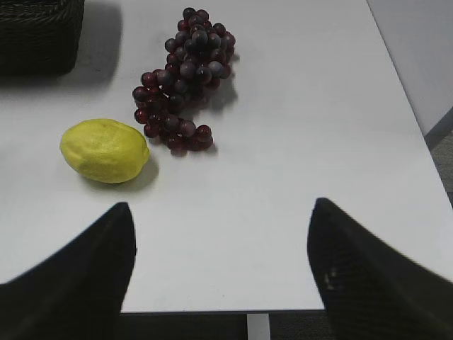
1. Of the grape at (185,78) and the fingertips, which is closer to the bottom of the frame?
the fingertips
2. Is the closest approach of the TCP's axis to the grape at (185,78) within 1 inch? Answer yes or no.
no
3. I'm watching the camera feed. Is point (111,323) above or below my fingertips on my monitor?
below
